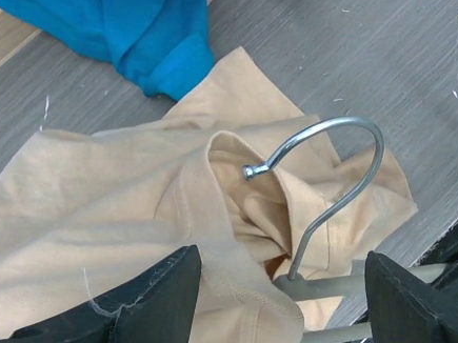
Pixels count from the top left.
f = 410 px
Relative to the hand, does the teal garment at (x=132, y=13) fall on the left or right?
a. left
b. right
a

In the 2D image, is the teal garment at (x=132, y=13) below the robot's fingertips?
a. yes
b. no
b

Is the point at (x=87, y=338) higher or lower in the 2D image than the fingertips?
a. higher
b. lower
b

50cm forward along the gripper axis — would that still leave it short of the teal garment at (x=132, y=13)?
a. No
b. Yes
a

